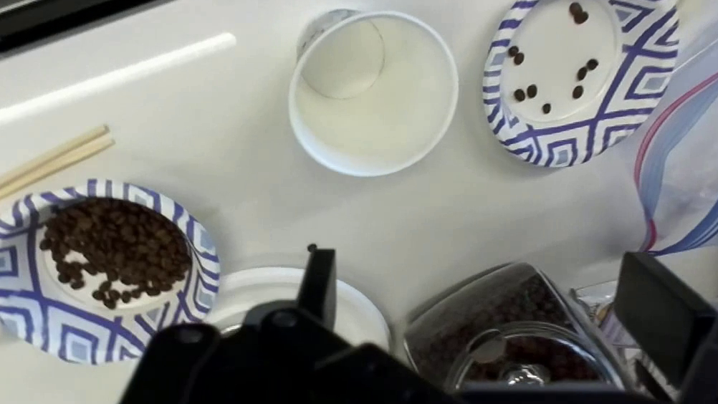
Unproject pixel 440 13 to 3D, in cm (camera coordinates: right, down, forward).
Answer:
(5.7, -13.2, 37.1)

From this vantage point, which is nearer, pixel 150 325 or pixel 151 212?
pixel 151 212

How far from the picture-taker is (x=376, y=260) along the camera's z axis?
1.510 ft

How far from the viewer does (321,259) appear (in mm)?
146

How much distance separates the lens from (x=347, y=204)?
1.405 feet

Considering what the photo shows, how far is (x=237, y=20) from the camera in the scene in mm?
350

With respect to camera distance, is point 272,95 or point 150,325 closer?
point 272,95

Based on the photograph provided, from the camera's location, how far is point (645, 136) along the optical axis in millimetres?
405

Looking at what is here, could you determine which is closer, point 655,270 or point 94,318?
point 655,270

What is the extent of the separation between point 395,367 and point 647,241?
17.58 inches

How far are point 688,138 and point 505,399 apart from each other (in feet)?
1.234

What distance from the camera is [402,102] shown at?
396 millimetres

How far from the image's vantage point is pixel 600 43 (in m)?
0.403

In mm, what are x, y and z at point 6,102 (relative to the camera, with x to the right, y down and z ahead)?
(-227, -64, 349)

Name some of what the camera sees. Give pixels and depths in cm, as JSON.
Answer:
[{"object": "patterned paper bowl", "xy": [69, 327], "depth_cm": 39.3}, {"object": "paper cup", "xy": [380, 119], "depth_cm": 39.9}, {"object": "similar bowl", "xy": [637, 89], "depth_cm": 40.1}]

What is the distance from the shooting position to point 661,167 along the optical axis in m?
0.398

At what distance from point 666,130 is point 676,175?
36mm

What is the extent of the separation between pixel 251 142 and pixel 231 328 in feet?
0.556
